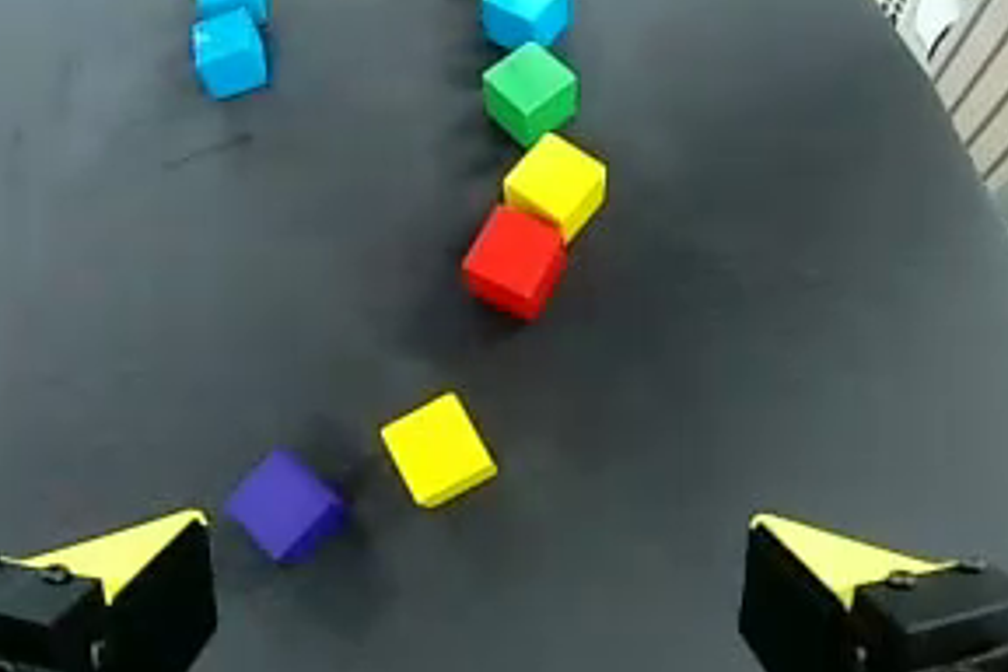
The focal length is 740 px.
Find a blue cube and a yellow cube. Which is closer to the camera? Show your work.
Blue cube: at (530, 5), depth ≈ 33.0 cm
Yellow cube: at (435, 449), depth ≈ 25.8 cm
Comparison: 25.8 < 33.0
Closer: yellow cube
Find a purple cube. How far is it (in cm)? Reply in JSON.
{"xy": [281, 502], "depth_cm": 25.4}
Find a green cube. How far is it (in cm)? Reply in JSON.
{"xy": [530, 85], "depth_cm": 31.3}
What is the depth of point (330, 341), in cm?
30.8
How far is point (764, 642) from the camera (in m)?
0.09
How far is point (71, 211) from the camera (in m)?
0.35
